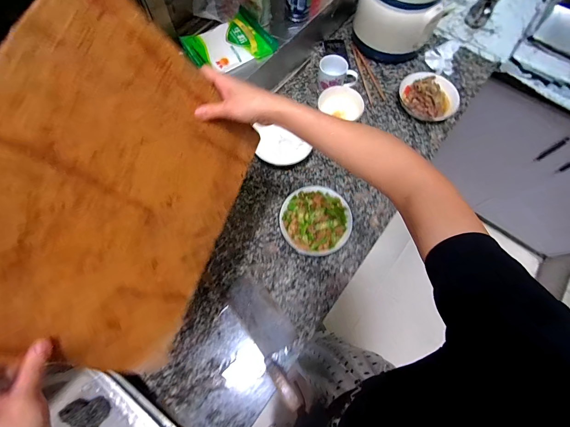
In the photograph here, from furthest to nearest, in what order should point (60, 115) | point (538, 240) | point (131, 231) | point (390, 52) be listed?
point (538, 240), point (390, 52), point (131, 231), point (60, 115)

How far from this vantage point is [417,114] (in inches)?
31.22

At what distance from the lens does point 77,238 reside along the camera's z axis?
0.298 m

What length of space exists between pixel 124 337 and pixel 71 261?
0.120m

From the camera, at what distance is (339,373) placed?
1.889 ft

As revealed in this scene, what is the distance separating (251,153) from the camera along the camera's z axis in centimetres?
46.7

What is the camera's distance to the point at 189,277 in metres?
0.411

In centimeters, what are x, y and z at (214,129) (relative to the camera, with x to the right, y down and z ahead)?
(-10.2, -12.2, 40.4)

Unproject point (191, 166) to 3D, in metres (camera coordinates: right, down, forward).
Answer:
(-0.130, -0.066, 0.389)

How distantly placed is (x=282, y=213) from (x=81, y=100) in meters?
0.448

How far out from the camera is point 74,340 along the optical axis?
305 mm

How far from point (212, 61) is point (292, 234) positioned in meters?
0.469

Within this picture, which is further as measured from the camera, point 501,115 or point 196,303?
point 501,115

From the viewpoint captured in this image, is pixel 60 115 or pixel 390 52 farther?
pixel 390 52

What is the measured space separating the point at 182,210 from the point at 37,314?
0.185 meters

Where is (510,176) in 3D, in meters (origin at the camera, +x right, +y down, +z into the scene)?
(0.992, -0.161, 1.225)

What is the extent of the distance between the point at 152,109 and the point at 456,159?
1.457 meters

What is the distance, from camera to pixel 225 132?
418 mm

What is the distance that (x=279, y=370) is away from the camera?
1.851 ft

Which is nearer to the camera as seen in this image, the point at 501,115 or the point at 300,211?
the point at 300,211

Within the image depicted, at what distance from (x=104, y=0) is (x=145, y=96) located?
9.3cm

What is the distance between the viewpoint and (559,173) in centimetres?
105.6

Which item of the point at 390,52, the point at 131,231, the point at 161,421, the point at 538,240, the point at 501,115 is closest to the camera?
the point at 131,231
